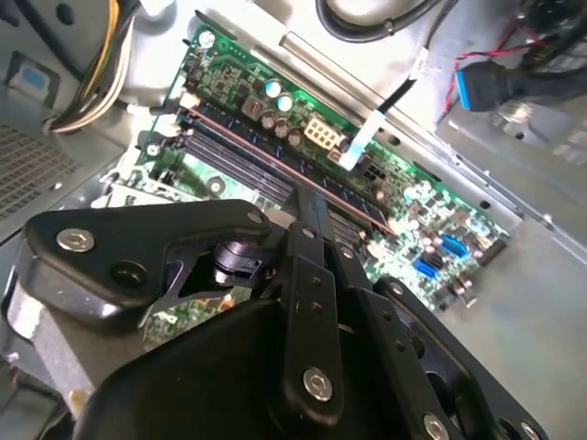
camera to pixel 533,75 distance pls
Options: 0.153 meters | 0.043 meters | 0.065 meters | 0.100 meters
0.153 meters
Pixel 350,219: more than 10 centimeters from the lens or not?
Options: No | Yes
Yes
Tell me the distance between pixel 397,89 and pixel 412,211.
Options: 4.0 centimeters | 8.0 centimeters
8.0 centimeters
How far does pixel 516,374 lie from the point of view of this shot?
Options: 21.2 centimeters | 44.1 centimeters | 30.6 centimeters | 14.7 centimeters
21.2 centimeters
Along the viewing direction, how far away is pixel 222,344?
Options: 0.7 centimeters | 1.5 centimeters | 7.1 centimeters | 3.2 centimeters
7.1 centimeters
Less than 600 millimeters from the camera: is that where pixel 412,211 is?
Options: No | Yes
Yes
